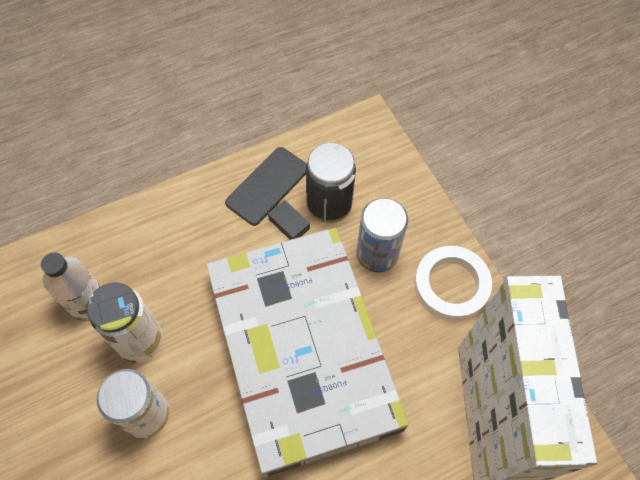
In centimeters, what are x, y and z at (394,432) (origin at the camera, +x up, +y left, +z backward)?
(-25.8, -10.0, -88.0)

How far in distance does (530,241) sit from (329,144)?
1.07 meters

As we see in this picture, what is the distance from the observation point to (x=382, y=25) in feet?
7.18

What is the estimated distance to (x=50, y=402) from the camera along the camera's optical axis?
917mm

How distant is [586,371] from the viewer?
1688 mm

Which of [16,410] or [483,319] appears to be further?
[16,410]

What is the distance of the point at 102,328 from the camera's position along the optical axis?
31.95 inches

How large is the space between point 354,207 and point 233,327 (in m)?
0.29

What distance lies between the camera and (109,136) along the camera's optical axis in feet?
6.53

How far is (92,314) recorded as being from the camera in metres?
0.82

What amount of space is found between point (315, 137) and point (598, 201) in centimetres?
113.8

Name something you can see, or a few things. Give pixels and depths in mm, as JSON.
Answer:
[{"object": "bottle", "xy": [69, 283], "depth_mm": 869}, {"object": "box", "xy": [304, 352], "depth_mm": 897}]

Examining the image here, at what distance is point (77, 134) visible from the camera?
199.1cm

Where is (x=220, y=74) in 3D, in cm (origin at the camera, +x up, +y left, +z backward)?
(52.8, 31.7, -209.5)

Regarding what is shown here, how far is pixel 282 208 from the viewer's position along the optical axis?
1.03 m

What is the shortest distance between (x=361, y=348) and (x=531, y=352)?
27.8cm

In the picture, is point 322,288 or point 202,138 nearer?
point 322,288

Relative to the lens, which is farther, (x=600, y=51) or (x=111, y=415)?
(x=600, y=51)
